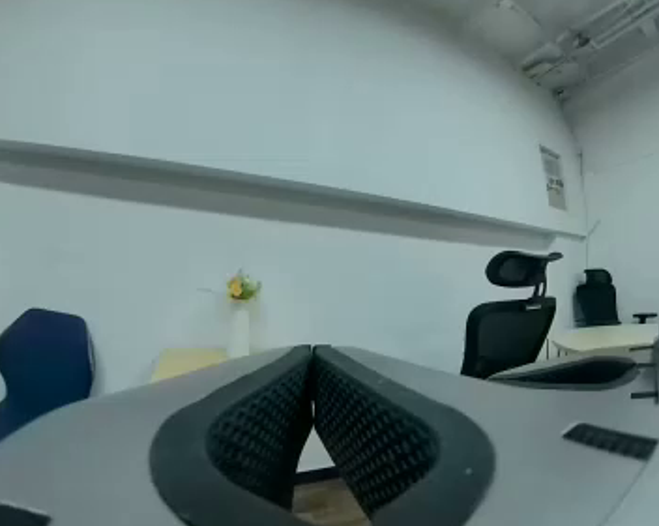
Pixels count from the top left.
the spot at pixel (534, 354) depth value - 1.23 m
distant one of the spot at pixel (193, 87), the spot at pixel (463, 4) - The spot at pixel (463, 4)
the spot at pixel (223, 306) depth value - 1.24 m
camera depth of the spot at pixel (225, 171) - 1.11 m
3D dist the spot at pixel (463, 4) to the spot at pixel (223, 306) - 2.88 m
the spot at pixel (336, 244) camera depth - 1.48 m
the spot at pixel (452, 77) camera depth - 1.75 m
